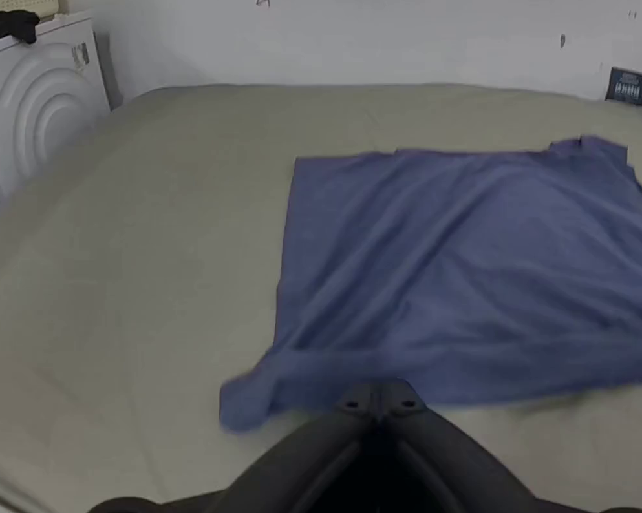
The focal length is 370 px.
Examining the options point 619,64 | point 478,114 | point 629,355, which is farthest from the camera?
point 619,64

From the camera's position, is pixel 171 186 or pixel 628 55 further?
pixel 628 55

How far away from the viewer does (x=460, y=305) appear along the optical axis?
0.33 metres

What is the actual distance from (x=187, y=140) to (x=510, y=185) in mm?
624

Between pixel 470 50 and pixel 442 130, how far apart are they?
1.737 feet

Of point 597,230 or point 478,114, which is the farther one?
point 478,114

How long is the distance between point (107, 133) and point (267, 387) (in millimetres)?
861

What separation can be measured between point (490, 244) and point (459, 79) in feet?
2.89

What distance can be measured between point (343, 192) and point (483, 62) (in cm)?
86.1

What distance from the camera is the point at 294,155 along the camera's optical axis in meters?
0.62

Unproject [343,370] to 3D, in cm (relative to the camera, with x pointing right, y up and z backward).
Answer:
(1.7, -9.4, -29.4)

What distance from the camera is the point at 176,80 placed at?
1.17 metres

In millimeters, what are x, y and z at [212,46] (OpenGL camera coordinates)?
(-391, 689, -1076)

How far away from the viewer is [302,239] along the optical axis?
43.6 centimetres

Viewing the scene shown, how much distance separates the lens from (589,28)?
2.673 ft

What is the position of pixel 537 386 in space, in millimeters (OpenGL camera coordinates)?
(175, -113, -256)

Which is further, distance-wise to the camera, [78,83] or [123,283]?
[78,83]

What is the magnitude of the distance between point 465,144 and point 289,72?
28.61 inches

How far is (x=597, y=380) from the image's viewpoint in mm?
246

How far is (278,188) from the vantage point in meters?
0.54

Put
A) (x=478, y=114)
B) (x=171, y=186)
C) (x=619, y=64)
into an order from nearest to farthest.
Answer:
(x=171, y=186)
(x=478, y=114)
(x=619, y=64)

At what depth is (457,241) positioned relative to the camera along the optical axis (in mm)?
401

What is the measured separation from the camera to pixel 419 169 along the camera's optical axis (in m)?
0.52
